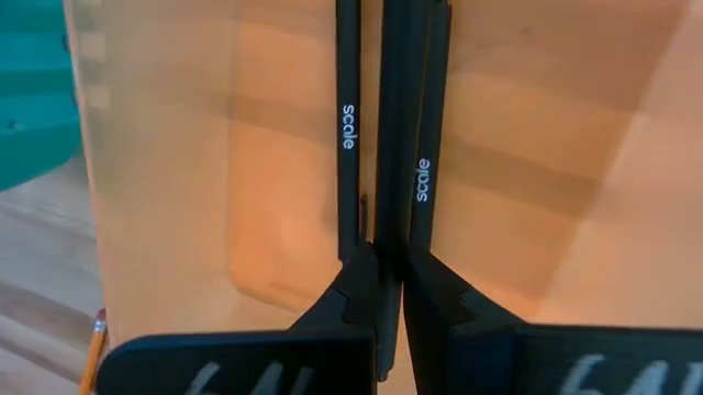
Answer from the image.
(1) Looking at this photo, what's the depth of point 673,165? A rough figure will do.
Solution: 0.13 meters
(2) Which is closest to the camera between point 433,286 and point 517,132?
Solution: point 433,286
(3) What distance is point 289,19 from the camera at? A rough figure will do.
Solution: 0.15 meters
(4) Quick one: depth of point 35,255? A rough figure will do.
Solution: 0.26 meters
